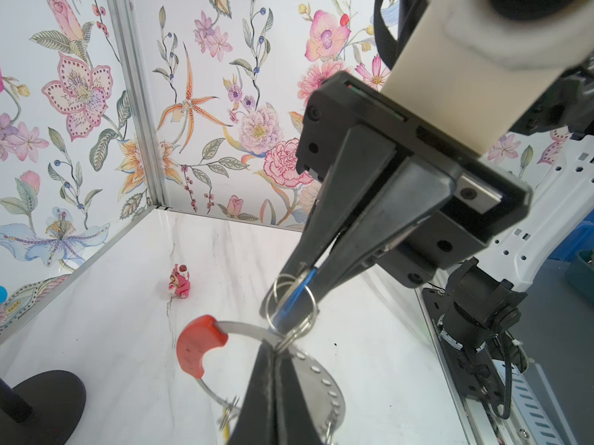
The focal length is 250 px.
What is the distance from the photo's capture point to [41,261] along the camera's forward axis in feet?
1.51

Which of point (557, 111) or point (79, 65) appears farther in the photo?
point (79, 65)

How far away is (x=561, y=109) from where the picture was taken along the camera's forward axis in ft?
0.59

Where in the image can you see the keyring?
[322, 379]

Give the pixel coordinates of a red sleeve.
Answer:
(200,346)

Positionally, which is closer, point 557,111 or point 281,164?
point 557,111

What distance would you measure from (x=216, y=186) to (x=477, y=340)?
0.68 m

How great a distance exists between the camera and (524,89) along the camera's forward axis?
0.274ft

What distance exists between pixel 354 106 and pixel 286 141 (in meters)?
0.57

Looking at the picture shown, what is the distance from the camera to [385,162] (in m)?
0.10

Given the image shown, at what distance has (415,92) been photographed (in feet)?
0.36

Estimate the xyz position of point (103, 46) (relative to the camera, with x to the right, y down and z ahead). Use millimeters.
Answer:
(-437, -372, 514)

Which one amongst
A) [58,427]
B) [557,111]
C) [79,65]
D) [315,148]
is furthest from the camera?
[79,65]

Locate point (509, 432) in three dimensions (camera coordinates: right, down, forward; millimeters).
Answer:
(287, 267, 376)

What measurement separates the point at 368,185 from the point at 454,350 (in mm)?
478

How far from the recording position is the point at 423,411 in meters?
0.38

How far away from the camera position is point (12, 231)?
40.3cm

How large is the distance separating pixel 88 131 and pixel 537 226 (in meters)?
0.82

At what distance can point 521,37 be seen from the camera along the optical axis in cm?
6.5
